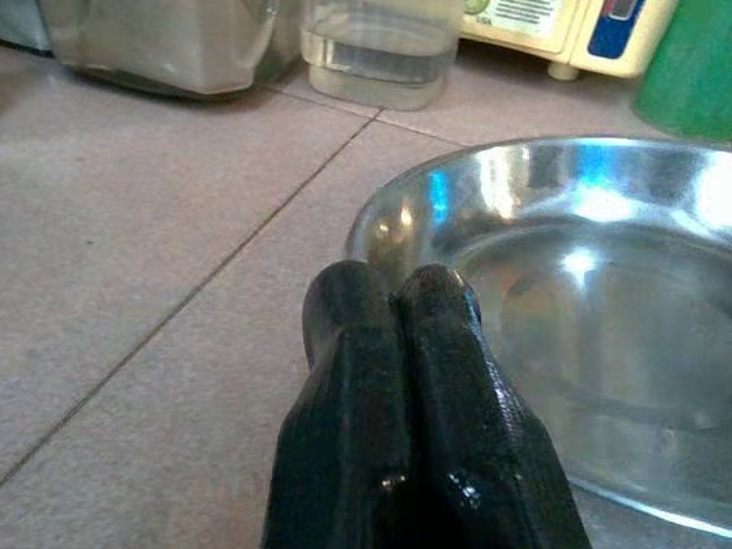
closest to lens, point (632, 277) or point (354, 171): point (632, 277)
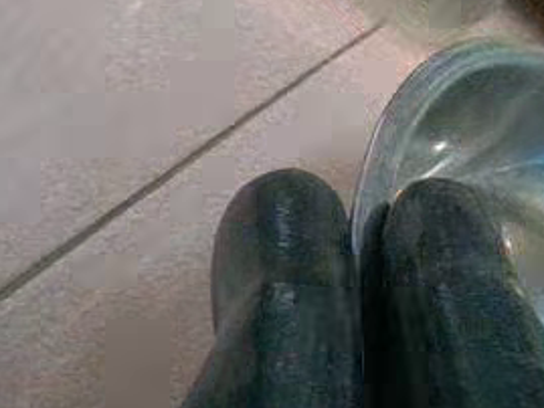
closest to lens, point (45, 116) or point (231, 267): point (231, 267)
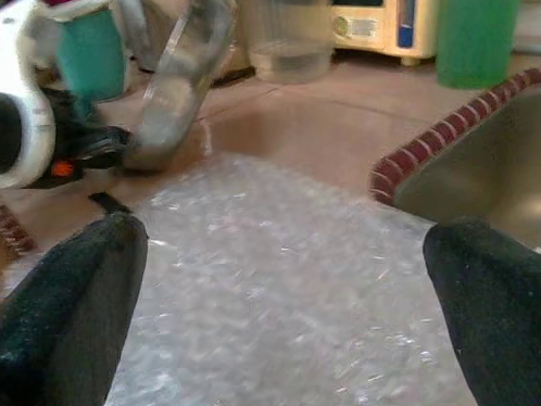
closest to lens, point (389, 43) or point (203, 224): point (203, 224)
